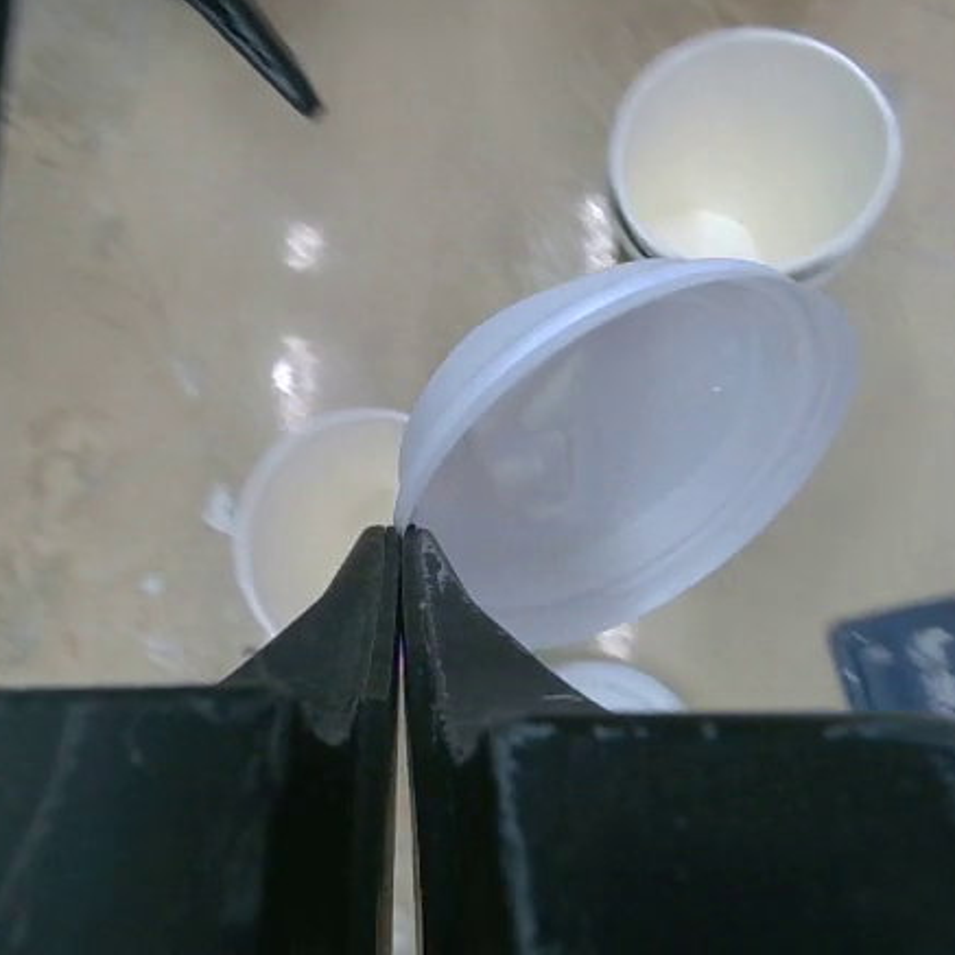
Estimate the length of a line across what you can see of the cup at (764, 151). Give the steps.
Physical size: about 9.0 cm
Endpoints: (611, 130), (899, 171)
Size in the image = sqrt((899 - 611)^2 + (171 - 130)^2) = 291 px
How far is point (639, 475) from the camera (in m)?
0.188
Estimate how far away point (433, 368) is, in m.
0.409
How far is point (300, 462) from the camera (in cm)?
30.8
